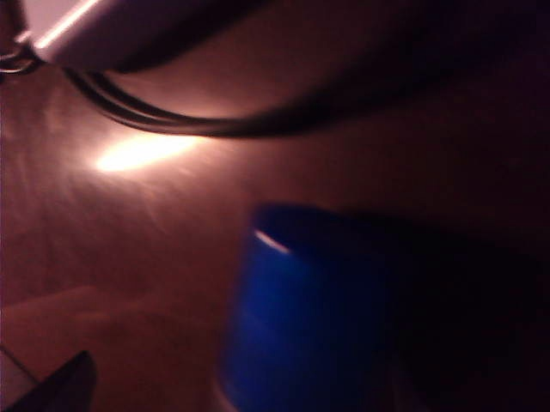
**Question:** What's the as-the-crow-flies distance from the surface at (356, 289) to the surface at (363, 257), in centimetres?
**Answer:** 0.6 centimetres

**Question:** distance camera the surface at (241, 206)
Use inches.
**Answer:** 5.2 inches

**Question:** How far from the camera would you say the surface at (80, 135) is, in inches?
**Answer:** 7.0 inches

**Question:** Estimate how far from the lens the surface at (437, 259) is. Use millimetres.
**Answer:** 99 millimetres

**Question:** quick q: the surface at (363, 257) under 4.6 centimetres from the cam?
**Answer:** No

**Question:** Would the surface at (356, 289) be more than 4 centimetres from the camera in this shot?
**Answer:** Yes

